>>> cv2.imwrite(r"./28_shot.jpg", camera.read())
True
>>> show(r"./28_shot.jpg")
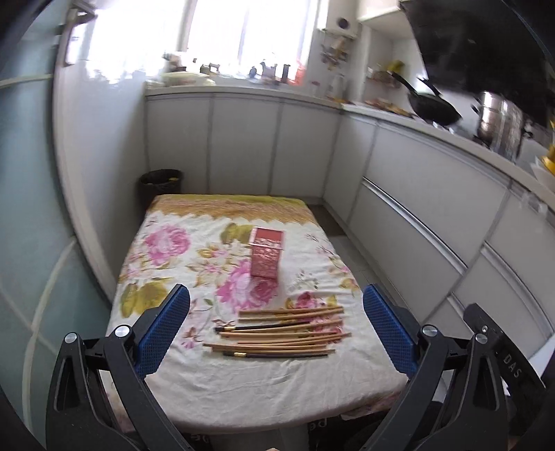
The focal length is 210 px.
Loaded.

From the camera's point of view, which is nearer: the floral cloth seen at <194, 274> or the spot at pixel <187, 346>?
the spot at pixel <187, 346>
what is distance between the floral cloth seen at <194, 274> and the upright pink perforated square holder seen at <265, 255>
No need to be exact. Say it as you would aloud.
one hundred eighty-three millimetres
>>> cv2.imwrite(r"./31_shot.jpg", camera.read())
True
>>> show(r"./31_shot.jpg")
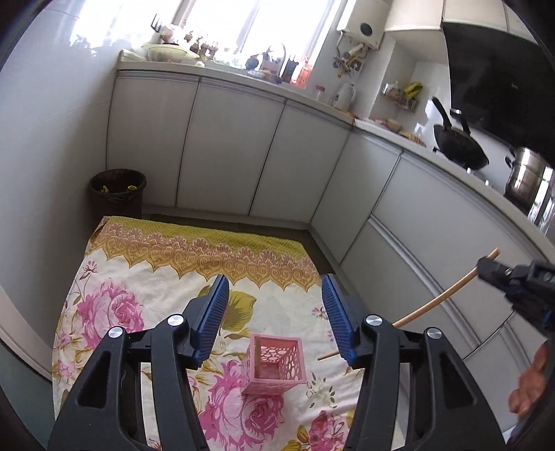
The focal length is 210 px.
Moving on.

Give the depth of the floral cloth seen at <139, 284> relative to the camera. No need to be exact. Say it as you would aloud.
three hundred fifty-two millimetres
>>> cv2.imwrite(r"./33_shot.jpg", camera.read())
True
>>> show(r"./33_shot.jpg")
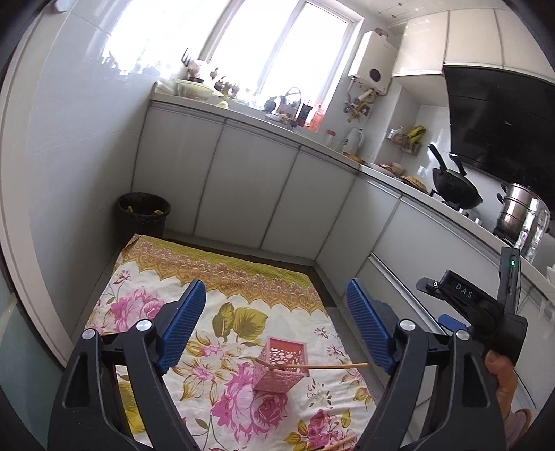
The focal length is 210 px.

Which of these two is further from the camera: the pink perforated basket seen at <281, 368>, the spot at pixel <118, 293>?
the spot at pixel <118, 293>
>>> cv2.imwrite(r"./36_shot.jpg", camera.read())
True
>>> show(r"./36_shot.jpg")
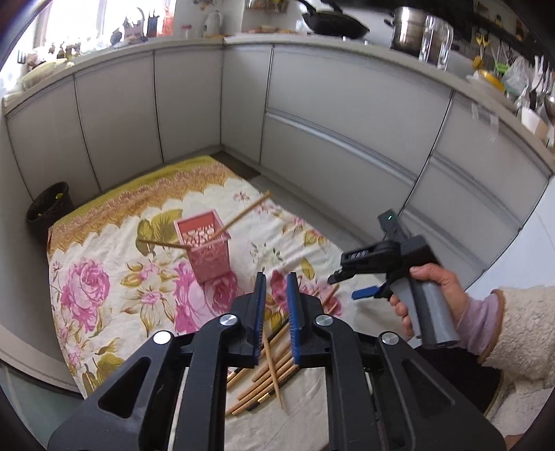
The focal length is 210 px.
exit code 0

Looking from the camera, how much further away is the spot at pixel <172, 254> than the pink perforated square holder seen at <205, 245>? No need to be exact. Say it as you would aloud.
ninety-three millimetres
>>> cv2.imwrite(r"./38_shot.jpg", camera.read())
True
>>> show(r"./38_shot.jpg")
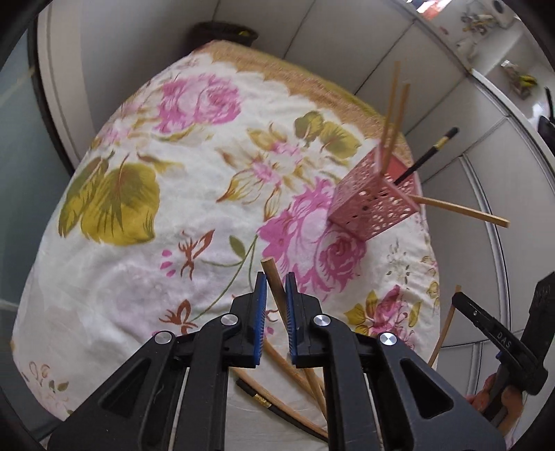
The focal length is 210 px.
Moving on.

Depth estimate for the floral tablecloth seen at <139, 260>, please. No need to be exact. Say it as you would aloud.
one hundred seventy millimetres
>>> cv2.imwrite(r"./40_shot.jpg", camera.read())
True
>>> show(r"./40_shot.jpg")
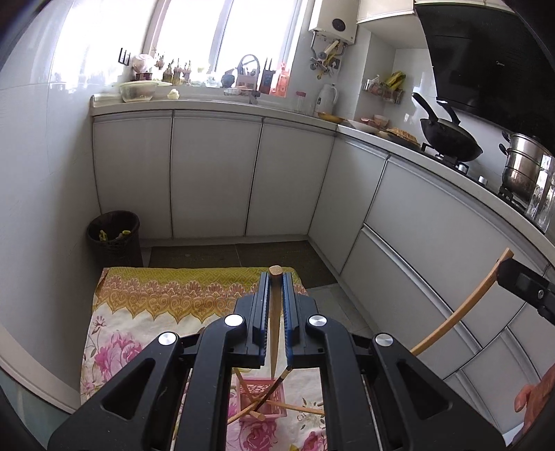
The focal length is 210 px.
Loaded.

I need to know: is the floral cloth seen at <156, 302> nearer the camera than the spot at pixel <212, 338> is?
nope
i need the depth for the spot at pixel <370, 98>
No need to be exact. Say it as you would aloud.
one thousand one hundred seventy-six millimetres
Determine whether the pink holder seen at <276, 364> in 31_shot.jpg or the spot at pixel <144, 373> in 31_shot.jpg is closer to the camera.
the spot at pixel <144, 373> in 31_shot.jpg
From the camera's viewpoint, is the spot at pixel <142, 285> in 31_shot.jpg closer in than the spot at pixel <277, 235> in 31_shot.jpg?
yep
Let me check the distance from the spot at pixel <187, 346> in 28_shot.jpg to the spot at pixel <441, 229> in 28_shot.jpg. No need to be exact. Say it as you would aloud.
eight hundred thirty-one millimetres
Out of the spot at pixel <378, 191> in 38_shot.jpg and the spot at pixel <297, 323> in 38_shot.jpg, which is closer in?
the spot at pixel <297, 323> in 38_shot.jpg
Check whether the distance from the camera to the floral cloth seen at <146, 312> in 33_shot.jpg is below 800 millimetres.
yep
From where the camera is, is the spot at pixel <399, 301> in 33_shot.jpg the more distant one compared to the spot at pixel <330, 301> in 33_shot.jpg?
nope
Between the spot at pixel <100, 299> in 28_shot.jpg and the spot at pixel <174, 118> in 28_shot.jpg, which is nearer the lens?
the spot at pixel <100, 299> in 28_shot.jpg
